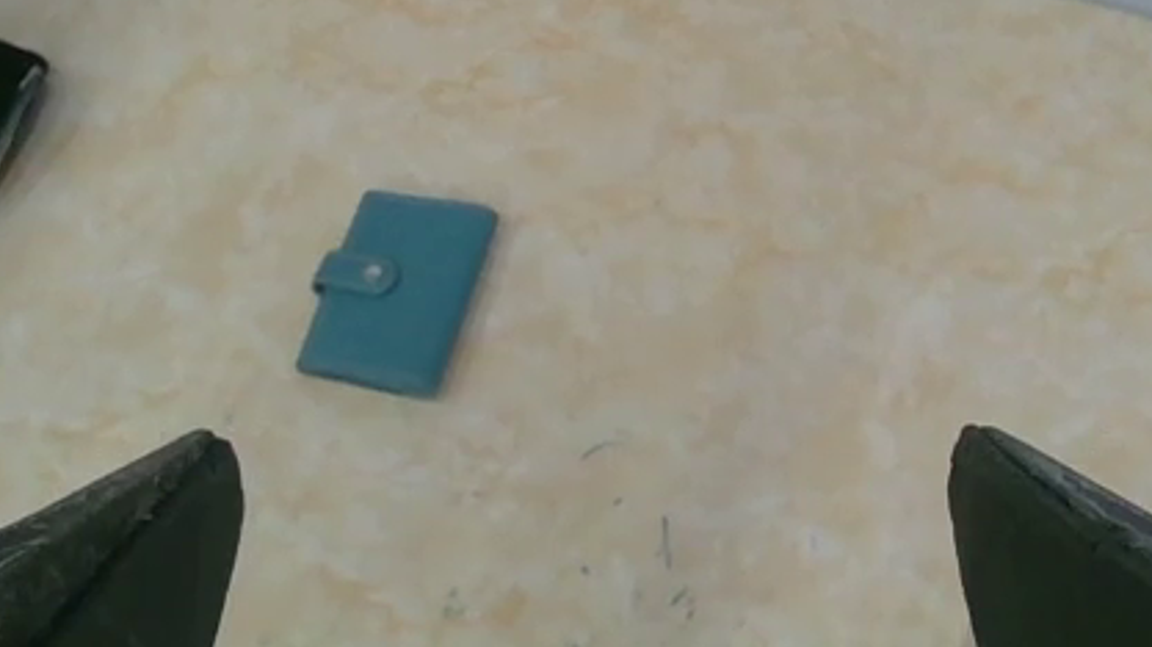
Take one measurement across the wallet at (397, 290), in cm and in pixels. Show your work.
Physical span ≈ 8.1 cm
Edge pixels: (319, 271), (469, 308)
Apparent span = √((469 - 319)² + (308 - 271)²) = 154 px
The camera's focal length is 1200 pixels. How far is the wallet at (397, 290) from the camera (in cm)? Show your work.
Depth = focal length × physical span / apparent span = 1200 × 8.1 / 154 = 63.1 cm
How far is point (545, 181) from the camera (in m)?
0.645
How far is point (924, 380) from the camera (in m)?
0.573
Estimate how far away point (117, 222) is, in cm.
65.7
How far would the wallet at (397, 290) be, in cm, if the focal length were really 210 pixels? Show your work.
Depth = focal length × physical span / apparent span = 210 × 8.1 / 154 = 11.0 cm
